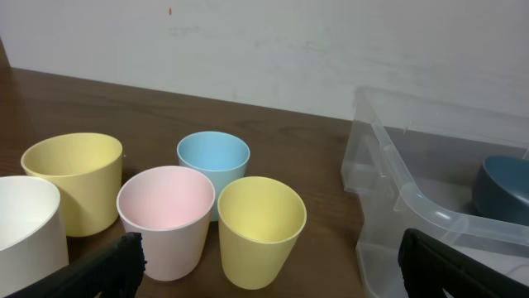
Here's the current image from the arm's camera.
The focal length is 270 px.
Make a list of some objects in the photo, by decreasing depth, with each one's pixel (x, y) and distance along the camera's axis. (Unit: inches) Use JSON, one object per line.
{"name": "clear plastic bin", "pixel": [410, 161], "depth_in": 16.9}
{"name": "dark blue cup", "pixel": [500, 190], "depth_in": 13.1}
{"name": "light blue cup", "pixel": [223, 158], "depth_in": 13.0}
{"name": "yellow cup", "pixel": [85, 168], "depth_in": 11.5}
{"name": "yellow cup", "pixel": [261, 219], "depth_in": 10.8}
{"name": "pink cup", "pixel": [171, 206], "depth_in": 10.4}
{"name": "white cup", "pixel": [33, 247], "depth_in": 6.9}

